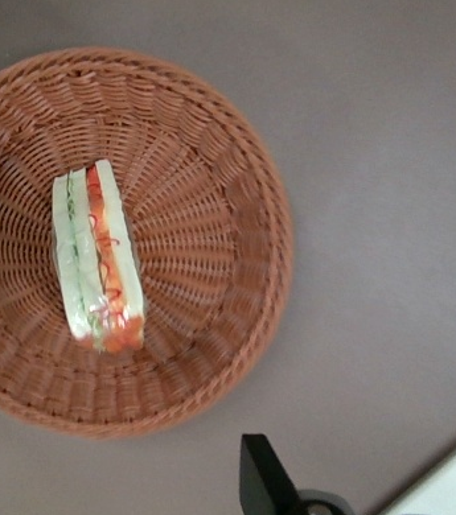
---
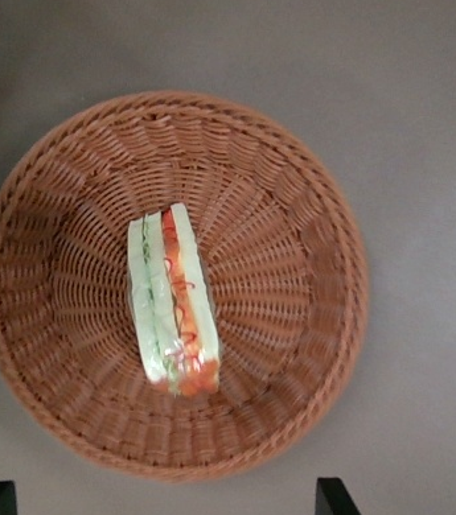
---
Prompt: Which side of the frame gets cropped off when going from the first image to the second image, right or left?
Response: right

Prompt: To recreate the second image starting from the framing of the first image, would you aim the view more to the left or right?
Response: left

